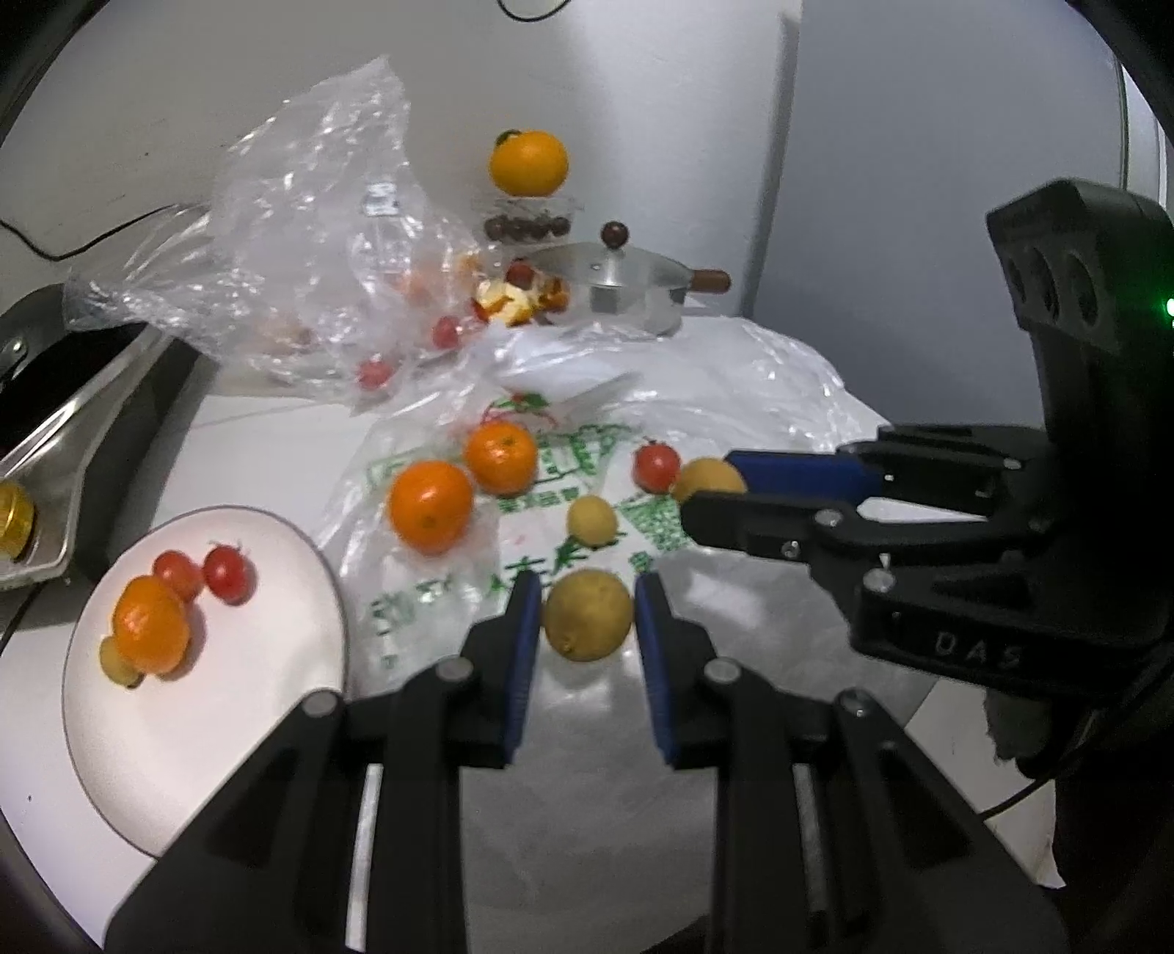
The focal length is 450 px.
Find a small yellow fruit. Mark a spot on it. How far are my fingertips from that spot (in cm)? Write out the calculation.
Where the fingertips would meet: at (583, 591), depth ≈ 13.1 cm
Small yellow fruit: at (593, 525), depth ≈ 21.7 cm
Forward = object depth − fingertip depth = 21.7 − 13.1 = 8.6 cm
Right of the fingertips ≈ 0.4 cm
Down from the fingertips ≈ -1.0 cm
Total distance = √(forward² + right² + down²) = √(8.6² + 0.4² + (-1.0)²) = 8.7 cm
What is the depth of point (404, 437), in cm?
22.0
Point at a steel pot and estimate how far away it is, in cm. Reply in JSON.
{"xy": [613, 279], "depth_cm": 38.0}
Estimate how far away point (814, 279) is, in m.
0.533
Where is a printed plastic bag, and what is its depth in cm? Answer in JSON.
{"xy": [320, 269], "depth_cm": 26.2}
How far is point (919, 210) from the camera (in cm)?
35.8
